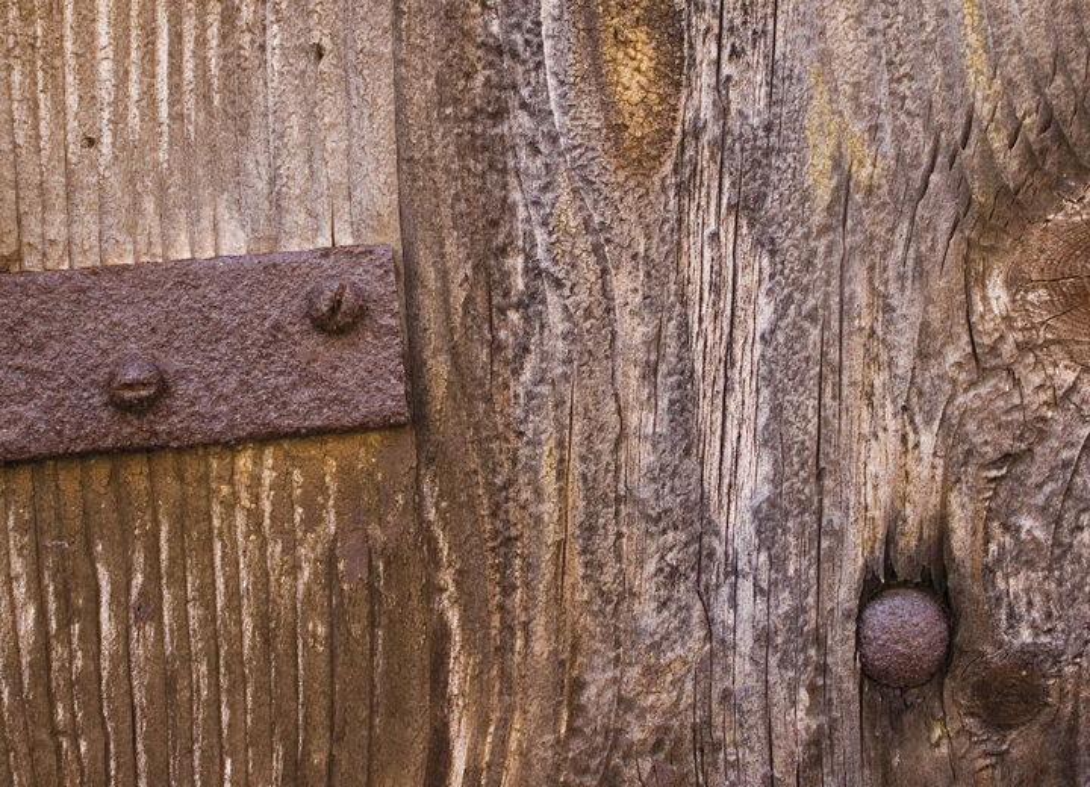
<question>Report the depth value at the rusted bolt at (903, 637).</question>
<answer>The image puts the rusted bolt at (903, 637) at a depth of 33.8 cm.</answer>
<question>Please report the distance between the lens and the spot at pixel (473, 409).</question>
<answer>The camera depth at the spot at pixel (473, 409) is 33.2 cm.</answer>
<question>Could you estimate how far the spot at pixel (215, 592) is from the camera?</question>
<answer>The camera's distance to the spot at pixel (215, 592) comes out to 32.7 cm.</answer>
